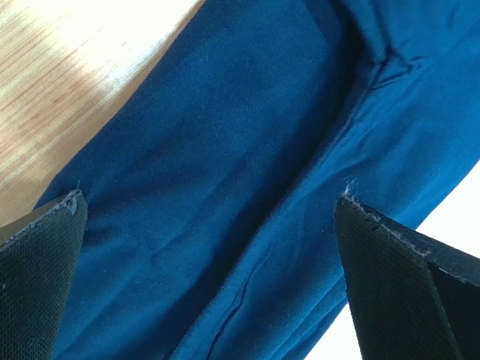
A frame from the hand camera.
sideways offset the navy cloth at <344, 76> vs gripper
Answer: right: 5.8 centimetres
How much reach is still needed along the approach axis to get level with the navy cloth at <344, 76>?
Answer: 6.1 centimetres
